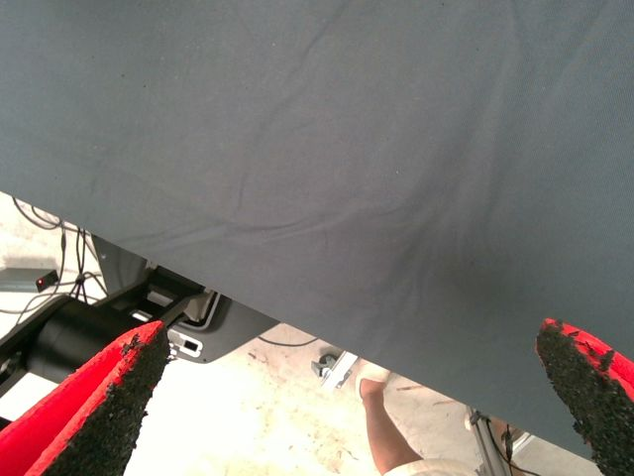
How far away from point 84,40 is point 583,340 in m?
0.36

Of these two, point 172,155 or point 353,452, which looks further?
point 353,452

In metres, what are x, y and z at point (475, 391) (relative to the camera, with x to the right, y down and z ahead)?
(0.146, 0.152, 0.361)

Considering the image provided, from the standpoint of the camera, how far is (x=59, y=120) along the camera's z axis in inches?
12.27

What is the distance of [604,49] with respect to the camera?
0.26 metres

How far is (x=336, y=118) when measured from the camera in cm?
29.5

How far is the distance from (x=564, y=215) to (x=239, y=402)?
1.50 metres

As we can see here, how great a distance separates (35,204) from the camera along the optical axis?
34.2 cm

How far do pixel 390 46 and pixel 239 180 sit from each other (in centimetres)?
15.7

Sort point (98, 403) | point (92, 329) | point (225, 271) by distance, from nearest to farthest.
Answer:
point (98, 403) < point (225, 271) < point (92, 329)

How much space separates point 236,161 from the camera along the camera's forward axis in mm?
313

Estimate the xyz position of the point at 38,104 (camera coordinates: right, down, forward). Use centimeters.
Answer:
(-23.4, -10.5, 30.9)

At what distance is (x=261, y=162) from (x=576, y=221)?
10.14 inches

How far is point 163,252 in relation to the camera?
1.135 feet

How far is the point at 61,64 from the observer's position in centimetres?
29.7

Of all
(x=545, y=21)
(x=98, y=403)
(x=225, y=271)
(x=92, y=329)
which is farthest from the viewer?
(x=92, y=329)

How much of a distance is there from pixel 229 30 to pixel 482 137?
0.21 metres

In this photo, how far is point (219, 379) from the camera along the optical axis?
4.925 ft

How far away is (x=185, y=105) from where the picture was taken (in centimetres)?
30.1

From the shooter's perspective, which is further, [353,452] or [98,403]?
[353,452]

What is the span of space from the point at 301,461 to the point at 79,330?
4.349ft

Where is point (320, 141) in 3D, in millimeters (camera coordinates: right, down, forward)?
(-2, -72, 302)

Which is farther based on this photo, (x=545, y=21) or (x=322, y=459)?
(x=322, y=459)
